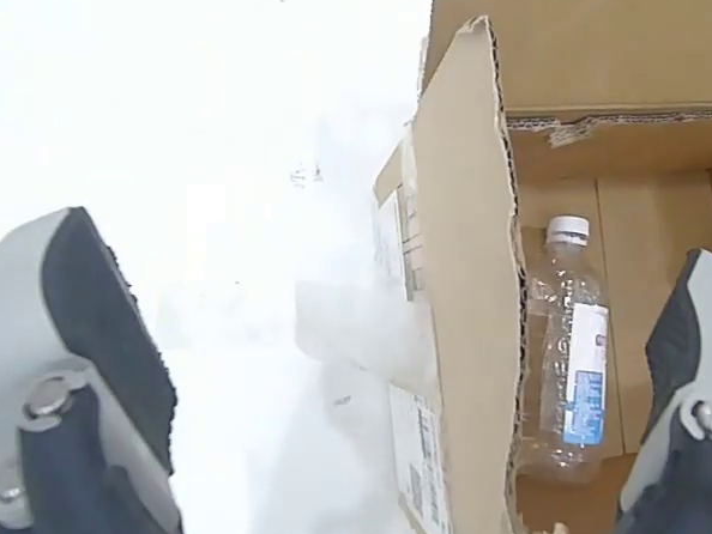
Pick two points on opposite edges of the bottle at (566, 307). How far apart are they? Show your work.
True size ≈ 18.3 cm
Endpoints: (559, 480), (571, 215)
Size in the image = √((571 − 559)² + (480 − 215)²) = 265 px
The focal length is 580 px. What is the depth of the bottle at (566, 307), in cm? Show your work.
Depth = focal length × true size / size in the image = 580 × 18.3 / 265 = 40.1 cm
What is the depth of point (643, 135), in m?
0.35
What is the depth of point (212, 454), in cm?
39.1
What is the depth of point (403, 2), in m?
0.46
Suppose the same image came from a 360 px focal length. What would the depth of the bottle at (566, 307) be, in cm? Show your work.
Depth = focal length × true size / size in the image = 360 × 18.3 / 265 = 24.9 cm
